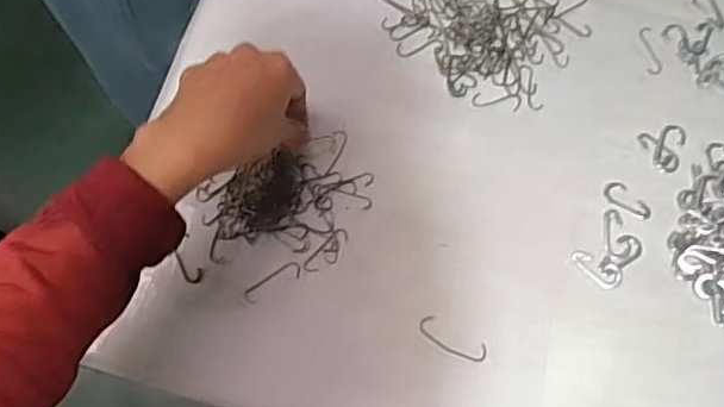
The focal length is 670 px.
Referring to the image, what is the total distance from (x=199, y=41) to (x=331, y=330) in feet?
0.817

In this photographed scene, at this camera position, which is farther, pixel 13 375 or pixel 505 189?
pixel 505 189

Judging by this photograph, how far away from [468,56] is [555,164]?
0.110 meters

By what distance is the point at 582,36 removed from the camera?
0.525m

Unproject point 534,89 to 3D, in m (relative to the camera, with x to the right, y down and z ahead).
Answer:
(0.134, -0.089, 0.514)

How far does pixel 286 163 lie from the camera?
0.497 metres

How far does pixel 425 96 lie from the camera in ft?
1.694

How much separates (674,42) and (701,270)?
18.5 cm

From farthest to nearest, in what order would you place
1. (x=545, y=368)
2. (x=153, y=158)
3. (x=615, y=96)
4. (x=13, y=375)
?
(x=615, y=96), (x=545, y=368), (x=153, y=158), (x=13, y=375)

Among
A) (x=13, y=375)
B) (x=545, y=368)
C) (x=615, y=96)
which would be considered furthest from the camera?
(x=615, y=96)

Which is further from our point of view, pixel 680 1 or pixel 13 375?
pixel 680 1

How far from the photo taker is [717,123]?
0.504 m

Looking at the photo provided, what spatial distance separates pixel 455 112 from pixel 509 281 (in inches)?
5.35

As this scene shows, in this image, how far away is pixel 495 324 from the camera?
1.522ft

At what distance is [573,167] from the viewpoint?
0.494 metres

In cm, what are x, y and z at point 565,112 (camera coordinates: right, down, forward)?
(15.6, -7.0, 50.7)

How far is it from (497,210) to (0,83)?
4.431 feet

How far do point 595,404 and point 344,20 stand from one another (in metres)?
0.343

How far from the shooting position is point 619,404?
17.57 inches

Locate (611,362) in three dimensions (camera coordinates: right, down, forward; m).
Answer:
(0.172, 0.110, 0.455)

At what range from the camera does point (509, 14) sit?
533 mm

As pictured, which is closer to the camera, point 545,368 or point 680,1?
point 545,368

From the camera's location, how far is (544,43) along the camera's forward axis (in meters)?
0.525
